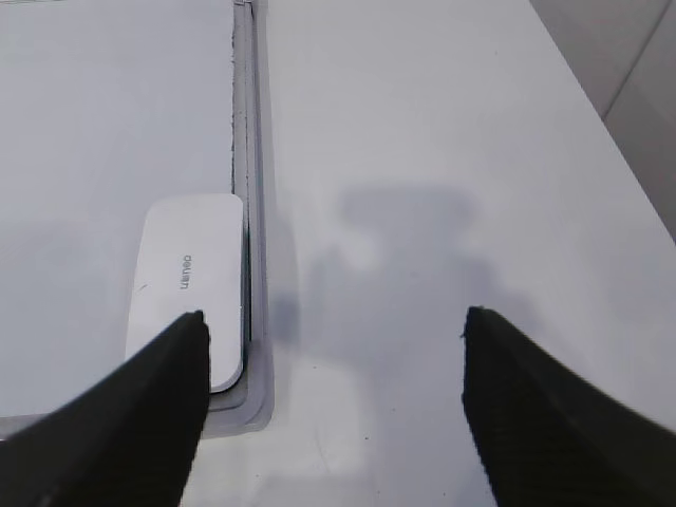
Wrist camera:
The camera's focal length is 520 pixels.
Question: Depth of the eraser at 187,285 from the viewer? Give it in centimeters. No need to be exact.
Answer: about 29 cm

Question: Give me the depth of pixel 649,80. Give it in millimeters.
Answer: about 676 mm

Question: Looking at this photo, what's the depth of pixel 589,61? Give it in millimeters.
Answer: about 741 mm

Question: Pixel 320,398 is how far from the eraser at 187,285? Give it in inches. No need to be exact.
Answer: about 4 in

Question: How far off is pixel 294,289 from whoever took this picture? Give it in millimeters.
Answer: about 344 mm

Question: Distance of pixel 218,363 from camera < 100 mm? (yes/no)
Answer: no

